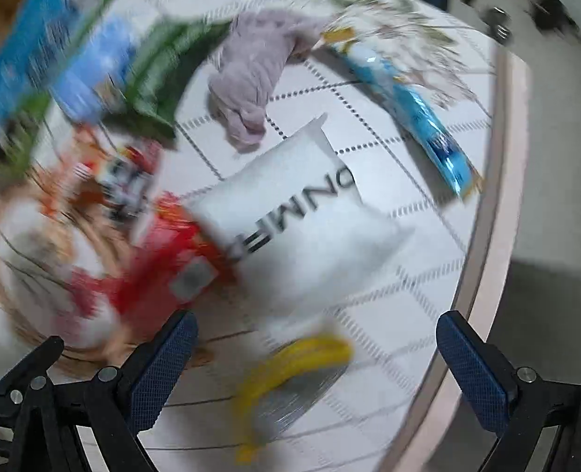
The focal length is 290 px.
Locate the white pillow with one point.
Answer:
(304, 220)

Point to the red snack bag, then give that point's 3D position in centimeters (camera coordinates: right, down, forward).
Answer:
(168, 258), at (-9.6, 1.8, 21.1)

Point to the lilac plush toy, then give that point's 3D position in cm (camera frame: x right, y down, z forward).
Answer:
[257, 71], at (-3.0, -13.5, 20.9)

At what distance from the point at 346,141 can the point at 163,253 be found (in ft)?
0.558

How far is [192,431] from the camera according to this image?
0.741ft

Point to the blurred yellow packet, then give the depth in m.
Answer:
(290, 374), 0.203 m

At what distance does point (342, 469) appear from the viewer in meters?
0.227

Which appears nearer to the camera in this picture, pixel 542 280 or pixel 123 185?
pixel 123 185

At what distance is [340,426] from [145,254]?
0.230 meters

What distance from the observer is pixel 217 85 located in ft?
0.661

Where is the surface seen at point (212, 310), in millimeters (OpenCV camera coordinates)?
(-64, 60, 222)

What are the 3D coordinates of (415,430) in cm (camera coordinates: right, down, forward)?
(11.9, 19.6, 21.9)

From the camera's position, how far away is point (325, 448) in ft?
0.741

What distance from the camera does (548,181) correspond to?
0.895m

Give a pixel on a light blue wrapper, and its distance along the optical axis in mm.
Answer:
[430,131], 201 mm

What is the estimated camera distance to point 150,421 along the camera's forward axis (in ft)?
0.234

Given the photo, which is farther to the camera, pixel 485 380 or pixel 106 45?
pixel 106 45

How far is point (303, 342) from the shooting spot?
0.215m

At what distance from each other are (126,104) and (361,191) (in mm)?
209

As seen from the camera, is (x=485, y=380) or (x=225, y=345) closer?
(x=485, y=380)

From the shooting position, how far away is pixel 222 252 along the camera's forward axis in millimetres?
212

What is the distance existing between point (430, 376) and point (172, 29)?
14.93 inches
